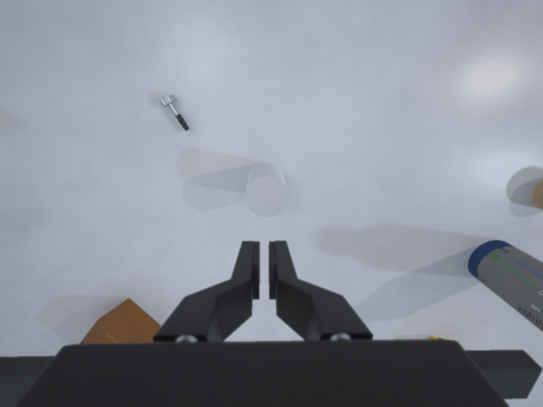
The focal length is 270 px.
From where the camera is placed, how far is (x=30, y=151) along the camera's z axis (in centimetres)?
25.4

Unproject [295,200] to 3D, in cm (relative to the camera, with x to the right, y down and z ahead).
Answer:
(2.6, -0.3, 28.2)

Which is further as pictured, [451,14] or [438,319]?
[438,319]

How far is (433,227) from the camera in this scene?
299 mm

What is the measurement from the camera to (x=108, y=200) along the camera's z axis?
27.4 cm

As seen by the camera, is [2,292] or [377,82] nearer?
[377,82]

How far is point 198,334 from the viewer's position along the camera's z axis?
6.4cm

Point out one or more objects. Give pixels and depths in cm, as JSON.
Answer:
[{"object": "cube", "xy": [123, 326], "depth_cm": 28.7}, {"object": "bolt", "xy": [175, 110], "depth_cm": 23.7}]

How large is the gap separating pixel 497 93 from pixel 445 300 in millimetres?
241

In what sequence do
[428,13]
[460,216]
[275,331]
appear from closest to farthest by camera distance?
1. [428,13]
2. [460,216]
3. [275,331]

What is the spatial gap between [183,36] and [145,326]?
307 mm

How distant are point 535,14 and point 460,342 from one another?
376mm

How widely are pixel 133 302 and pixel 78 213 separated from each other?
120mm

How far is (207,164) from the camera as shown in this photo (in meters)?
0.265

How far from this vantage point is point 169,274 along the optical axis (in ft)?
1.008

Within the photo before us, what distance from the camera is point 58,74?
0.233m

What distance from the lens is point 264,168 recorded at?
0.241m

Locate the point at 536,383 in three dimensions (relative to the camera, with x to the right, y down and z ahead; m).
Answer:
(0.394, 0.268, 0.396)
